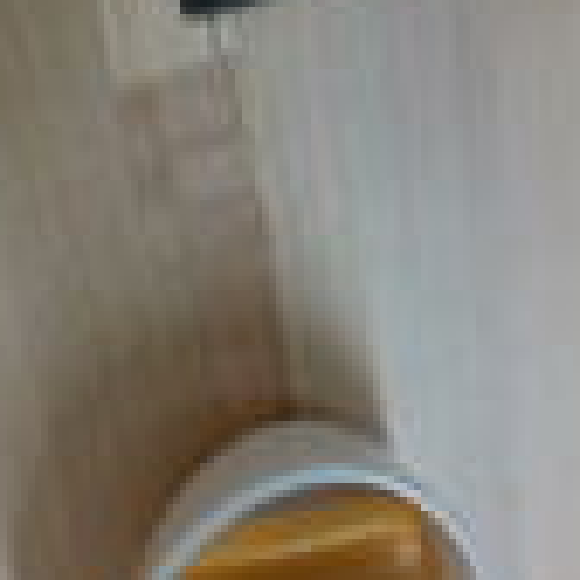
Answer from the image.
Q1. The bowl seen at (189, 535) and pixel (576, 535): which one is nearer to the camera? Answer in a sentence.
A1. The bowl seen at (189, 535) is the nearer one.

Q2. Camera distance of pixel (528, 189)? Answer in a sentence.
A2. That's 246 millimetres.

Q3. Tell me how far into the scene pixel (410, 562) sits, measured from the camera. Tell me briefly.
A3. 247 millimetres or so.

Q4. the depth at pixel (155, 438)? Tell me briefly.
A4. 248 millimetres.

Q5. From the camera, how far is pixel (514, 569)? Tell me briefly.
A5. Maybe 280 millimetres.

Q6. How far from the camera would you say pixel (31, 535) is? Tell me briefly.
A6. 250 millimetres or so.

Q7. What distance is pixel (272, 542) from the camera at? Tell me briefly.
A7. Depth: 242 millimetres.

